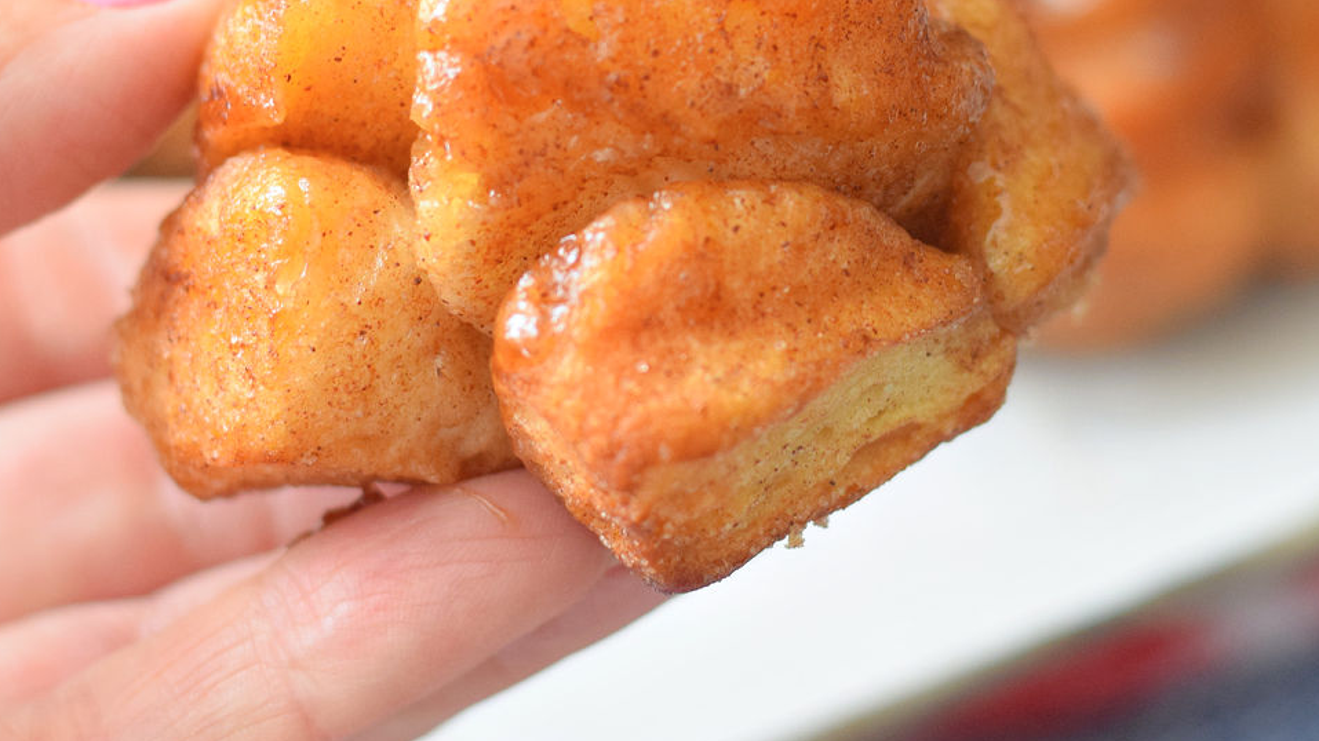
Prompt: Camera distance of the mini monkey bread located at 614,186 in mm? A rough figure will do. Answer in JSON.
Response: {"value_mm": 213}

